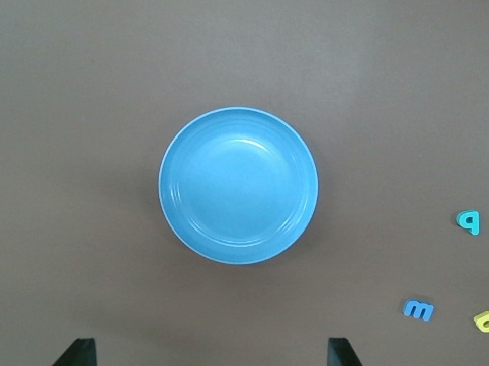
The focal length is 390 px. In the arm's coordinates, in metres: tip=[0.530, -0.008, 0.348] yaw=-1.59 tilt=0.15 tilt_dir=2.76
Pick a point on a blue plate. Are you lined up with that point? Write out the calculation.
Blue plate: at (238, 178)
Going straight down, the gripper lands at: (244, 185)
Offset right in the picture: about -0.007 m
Offset up in the picture: about 0.010 m
Picture right, in the arm's axes = (cos(yaw), sin(yaw)) = (cos(-1.59), sin(-1.59)) = (-0.019, -1.000)
Picture up, in the arm's axes = (-sin(yaw), cos(yaw)) = (1.000, -0.019)
Move = offset right * picture right + offset up * picture up = -0.007 * (-0.019, -1.000) + 0.010 * (1.000, -0.019) = (0.010, 0.007) m
Goal = tip + move = (0.530, -0.008) + (0.010, 0.007) = (0.540, -0.001) m
Length of the move = sqrt(0.010^2 + 0.007^2) = 0.012 m
Lined up (within 0.02 m)? 0.012 < 0.02, so yes
